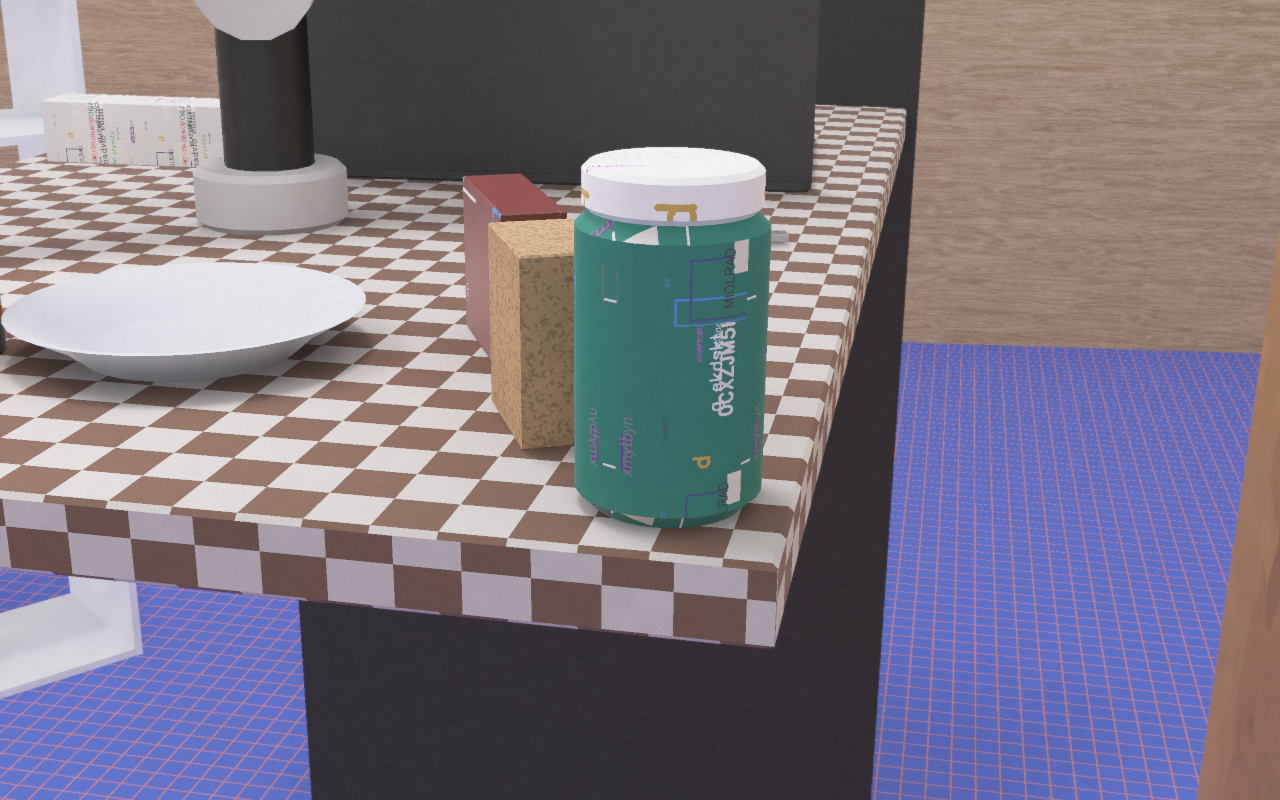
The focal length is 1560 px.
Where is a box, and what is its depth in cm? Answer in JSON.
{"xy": [132, 130], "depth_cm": 111.0}
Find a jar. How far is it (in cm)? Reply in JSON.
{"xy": [670, 334], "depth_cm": 48.6}
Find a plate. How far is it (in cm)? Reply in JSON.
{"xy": [184, 318], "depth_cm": 73.0}
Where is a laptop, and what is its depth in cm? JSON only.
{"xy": [560, 84], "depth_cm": 102.8}
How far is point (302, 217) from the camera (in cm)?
91.3
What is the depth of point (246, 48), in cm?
89.2
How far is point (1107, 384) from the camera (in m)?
3.668
